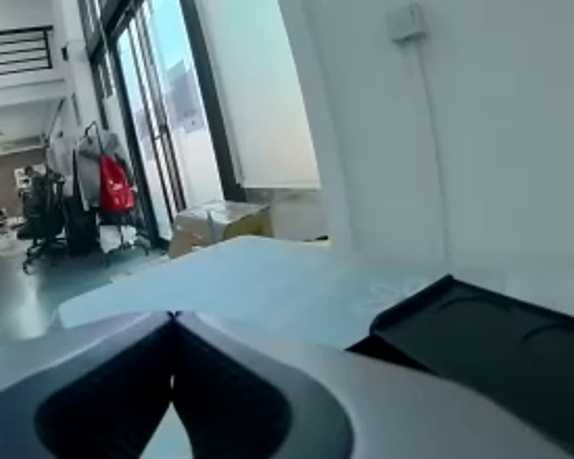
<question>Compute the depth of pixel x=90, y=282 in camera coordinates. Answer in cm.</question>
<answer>257.6</answer>
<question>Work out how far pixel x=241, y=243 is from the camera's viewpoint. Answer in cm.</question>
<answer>96.3</answer>
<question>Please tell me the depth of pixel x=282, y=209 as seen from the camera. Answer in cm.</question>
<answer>185.9</answer>
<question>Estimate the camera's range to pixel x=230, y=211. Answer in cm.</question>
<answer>157.9</answer>
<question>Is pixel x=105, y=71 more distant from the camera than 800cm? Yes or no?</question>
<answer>No</answer>
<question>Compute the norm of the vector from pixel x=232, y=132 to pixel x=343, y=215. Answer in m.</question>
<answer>1.110</answer>
